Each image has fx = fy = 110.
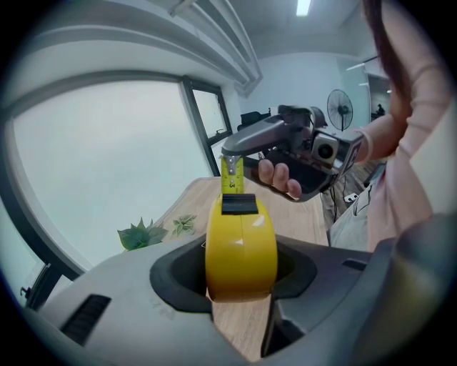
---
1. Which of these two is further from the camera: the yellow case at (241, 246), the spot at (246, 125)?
the spot at (246, 125)
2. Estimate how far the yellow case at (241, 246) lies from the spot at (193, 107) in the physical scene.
141.4 cm
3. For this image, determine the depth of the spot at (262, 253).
6.1 cm
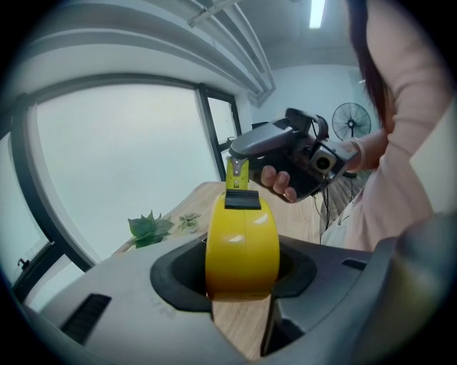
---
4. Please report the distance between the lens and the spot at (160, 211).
84.3 cm
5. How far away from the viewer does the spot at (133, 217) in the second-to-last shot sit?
61.4 cm
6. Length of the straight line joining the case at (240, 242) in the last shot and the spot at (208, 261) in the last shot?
2.6 cm
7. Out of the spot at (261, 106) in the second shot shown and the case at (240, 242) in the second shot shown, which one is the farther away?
the spot at (261, 106) in the second shot shown
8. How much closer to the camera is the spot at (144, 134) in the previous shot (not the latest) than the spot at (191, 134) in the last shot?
41.0 cm
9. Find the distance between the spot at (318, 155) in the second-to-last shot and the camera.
10.6 cm
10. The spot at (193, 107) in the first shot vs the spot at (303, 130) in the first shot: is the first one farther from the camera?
yep
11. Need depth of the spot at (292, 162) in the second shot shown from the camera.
14.3 cm
